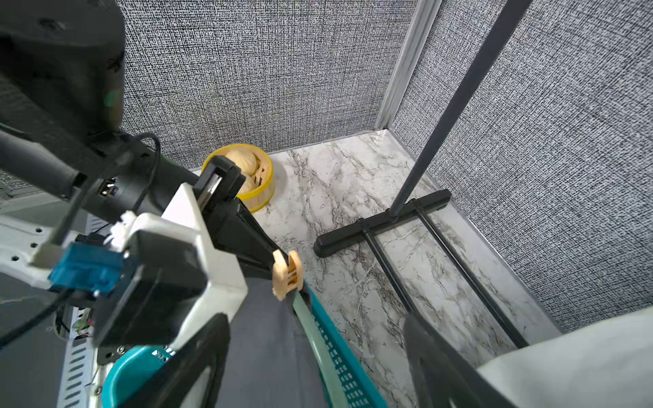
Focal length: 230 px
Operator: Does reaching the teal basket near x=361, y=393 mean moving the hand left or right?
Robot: Right
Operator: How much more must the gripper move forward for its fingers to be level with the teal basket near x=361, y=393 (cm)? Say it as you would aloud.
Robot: Ten centimetres
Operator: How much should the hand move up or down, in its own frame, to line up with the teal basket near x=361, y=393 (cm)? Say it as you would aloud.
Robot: Twenty-six centimetres down
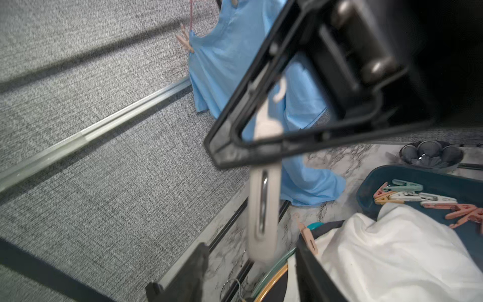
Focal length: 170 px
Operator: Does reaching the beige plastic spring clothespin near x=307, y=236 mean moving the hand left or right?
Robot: Right
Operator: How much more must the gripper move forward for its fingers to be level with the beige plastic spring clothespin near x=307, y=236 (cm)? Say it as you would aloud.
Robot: Fifteen centimetres
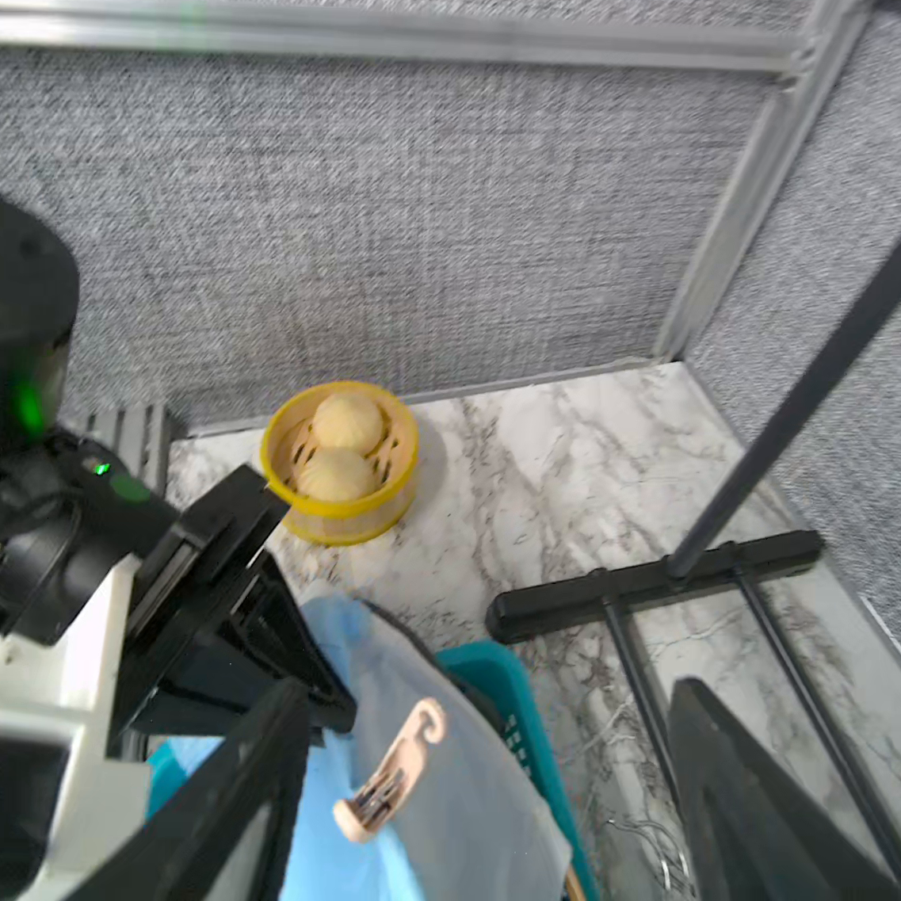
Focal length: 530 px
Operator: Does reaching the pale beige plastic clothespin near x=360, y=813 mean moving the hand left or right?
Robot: Left
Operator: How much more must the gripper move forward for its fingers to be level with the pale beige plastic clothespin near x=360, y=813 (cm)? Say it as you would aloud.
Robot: Four centimetres
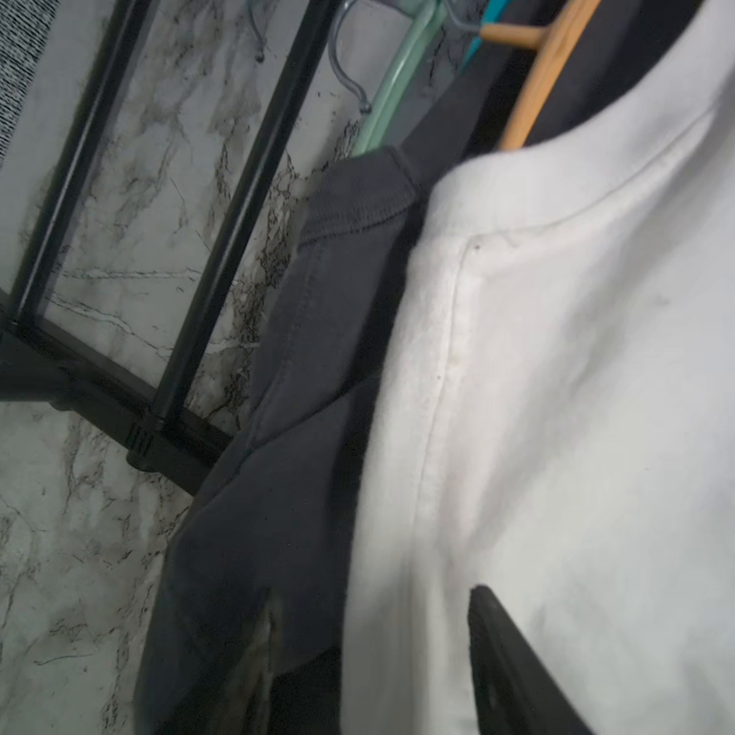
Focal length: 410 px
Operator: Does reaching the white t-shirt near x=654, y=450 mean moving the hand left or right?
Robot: Right
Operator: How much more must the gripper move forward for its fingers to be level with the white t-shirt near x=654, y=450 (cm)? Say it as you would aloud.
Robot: Two centimetres
